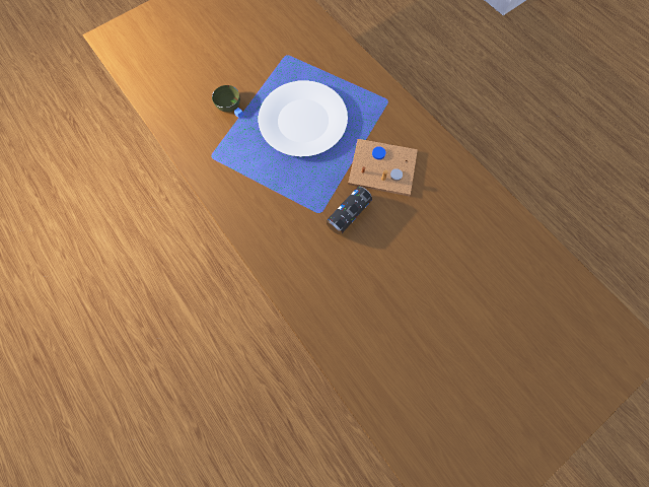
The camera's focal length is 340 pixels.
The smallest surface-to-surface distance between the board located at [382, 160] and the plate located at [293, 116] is 4.3 centimeters.
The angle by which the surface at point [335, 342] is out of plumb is 90°.
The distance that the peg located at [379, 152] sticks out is 0.9 centimeters.
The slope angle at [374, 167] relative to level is 0°.
